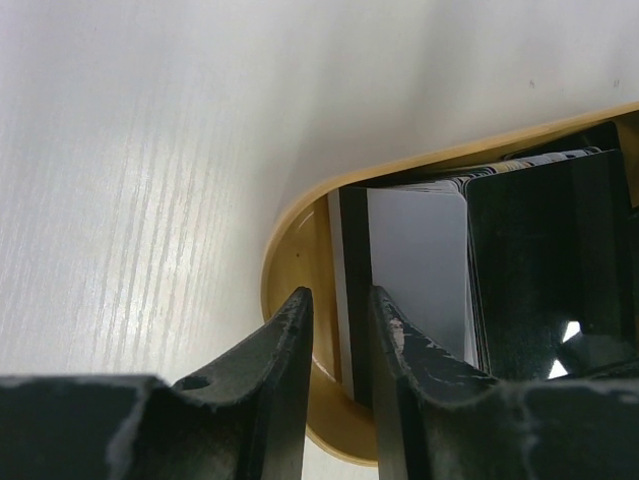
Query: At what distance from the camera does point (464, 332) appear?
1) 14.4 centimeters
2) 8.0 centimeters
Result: 1)
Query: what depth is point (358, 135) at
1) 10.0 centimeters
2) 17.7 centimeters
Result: 2)
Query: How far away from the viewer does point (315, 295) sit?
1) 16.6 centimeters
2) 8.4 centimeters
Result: 1)
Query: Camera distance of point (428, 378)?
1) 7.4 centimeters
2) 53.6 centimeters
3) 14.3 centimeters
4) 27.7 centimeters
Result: 1)
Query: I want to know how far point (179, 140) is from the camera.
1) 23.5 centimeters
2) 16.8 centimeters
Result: 2)
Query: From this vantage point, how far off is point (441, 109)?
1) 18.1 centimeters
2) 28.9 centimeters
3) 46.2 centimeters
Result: 1)
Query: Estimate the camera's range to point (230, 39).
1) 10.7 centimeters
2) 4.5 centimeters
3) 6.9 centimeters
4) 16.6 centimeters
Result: 4)
